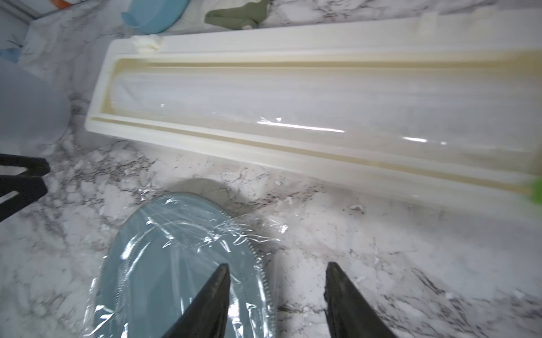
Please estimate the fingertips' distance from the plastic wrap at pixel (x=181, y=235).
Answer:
Around 159 millimetres
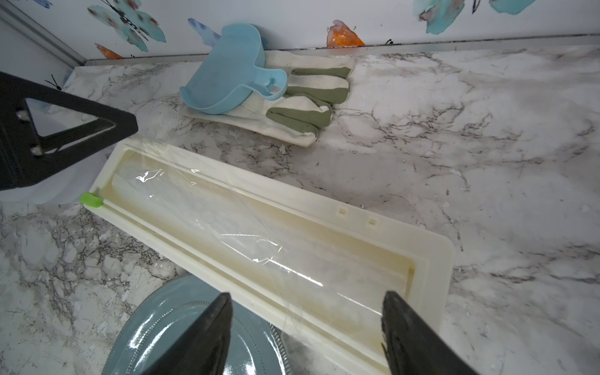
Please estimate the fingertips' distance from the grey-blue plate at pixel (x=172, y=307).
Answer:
Around 226 millimetres
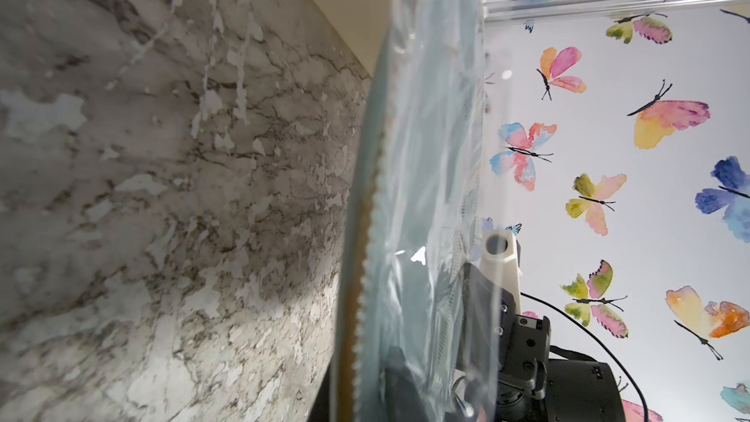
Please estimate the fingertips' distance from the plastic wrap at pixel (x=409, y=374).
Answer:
Around 21 millimetres
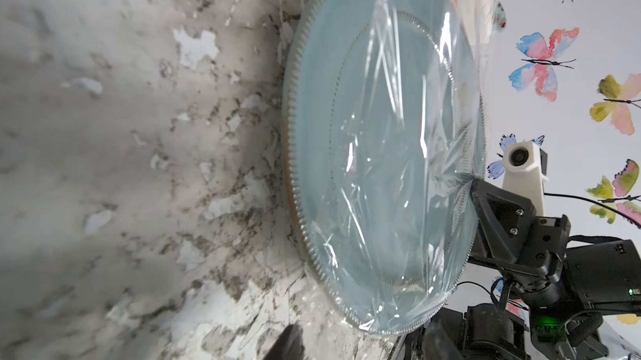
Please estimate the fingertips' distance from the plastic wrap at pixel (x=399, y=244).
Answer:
Around 95 millimetres
